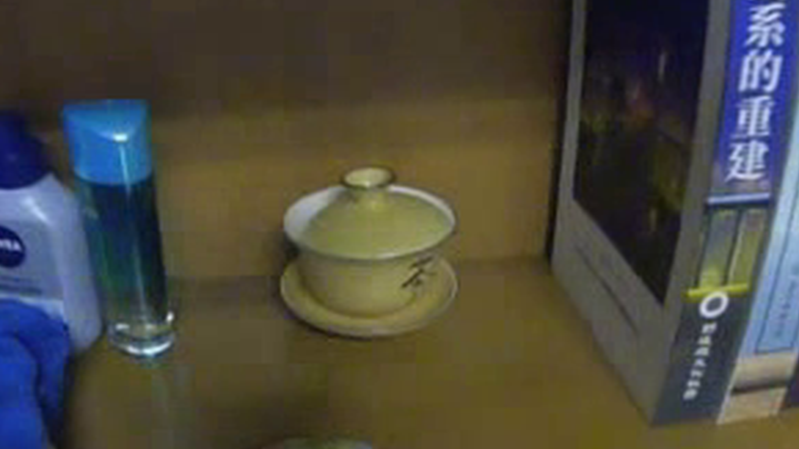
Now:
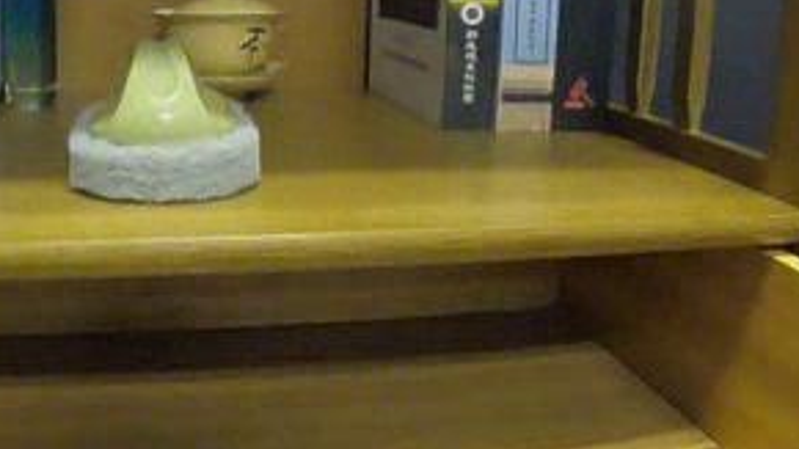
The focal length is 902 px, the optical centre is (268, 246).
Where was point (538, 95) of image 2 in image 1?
[774, 382]
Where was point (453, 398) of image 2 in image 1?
out of view
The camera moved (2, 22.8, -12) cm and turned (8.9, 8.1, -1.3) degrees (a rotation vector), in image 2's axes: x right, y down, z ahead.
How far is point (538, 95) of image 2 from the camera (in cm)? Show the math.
In image 1: (774, 382)
Lens distortion: too large to triangulate
Estimated depth ≈ 48.6 cm
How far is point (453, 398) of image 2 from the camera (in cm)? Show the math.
In image 1: out of view, so can't triangulate
Estimated depth ≈ 41.7 cm
